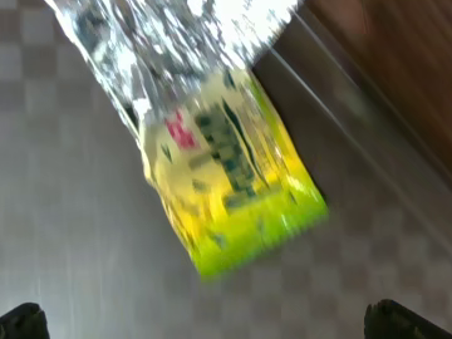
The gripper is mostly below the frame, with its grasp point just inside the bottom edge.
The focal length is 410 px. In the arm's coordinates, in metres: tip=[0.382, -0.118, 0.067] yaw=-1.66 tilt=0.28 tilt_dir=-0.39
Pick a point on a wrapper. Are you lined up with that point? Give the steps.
Wrapper: at (171, 18)
Spot straight below the gripper: (188, 241)
Offset right in the picture: about -0.005 m
Offset up in the picture: about 0.081 m
Picture right, in the arm's axes = (cos(yaw), sin(yaw)) = (cos(-1.66), sin(-1.66)) = (-0.089, -0.996)
Picture up, in the arm's axes = (-sin(yaw), cos(yaw)) = (0.996, -0.089)
Move = offset right * picture right + offset up * picture up = -0.005 * (-0.089, -0.996) + 0.081 * (0.996, -0.089) = (0.081, -0.002) m
Target = tip + move = (0.382, -0.118) + (0.081, -0.002) = (0.463, -0.120) m
Length of the move = sqrt(0.081^2 + (-0.002)^2) = 0.081 m
Lined up (within 0.02 m)? 0.081 >= 0.02, so no
